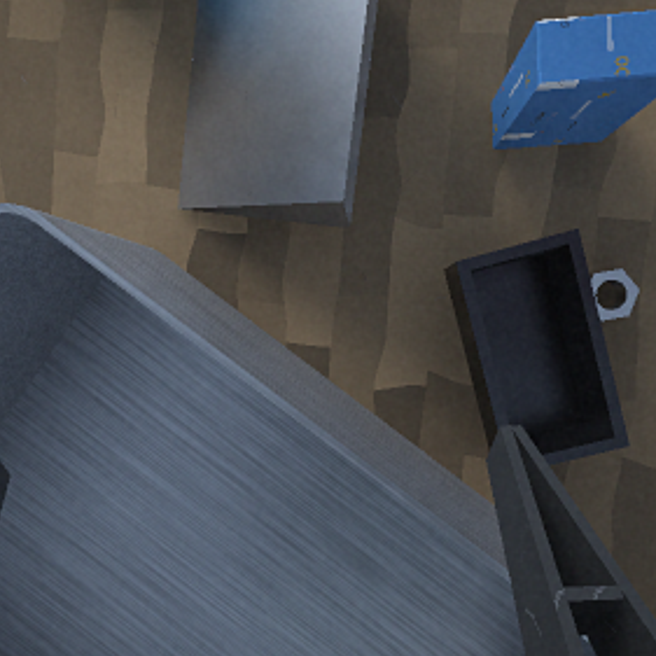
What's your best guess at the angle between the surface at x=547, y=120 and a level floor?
90 deg.
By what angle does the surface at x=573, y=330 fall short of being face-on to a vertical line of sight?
89 deg.
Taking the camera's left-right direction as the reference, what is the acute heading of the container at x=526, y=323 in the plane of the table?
75 deg.
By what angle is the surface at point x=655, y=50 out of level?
0 deg.
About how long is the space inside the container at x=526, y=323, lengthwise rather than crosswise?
7 cm.
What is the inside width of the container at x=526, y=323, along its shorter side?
4 cm.
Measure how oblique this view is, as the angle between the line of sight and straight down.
4 deg.
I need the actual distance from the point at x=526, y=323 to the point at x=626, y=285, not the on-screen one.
4 cm.
